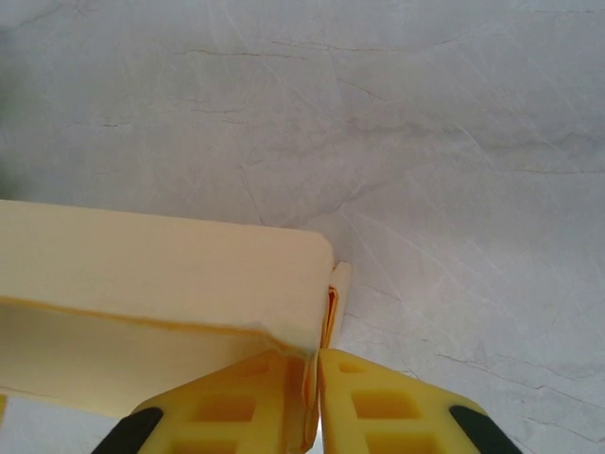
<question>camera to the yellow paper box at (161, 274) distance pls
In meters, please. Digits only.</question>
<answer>0.096</answer>
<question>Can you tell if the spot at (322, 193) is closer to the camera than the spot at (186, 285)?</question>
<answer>no</answer>
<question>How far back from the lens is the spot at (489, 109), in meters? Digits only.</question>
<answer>0.179</answer>
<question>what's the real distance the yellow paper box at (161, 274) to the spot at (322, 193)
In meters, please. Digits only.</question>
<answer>0.111</answer>
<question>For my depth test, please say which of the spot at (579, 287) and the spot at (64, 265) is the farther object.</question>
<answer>spot at (579, 287)</answer>
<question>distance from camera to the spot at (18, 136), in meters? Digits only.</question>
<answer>0.217</answer>
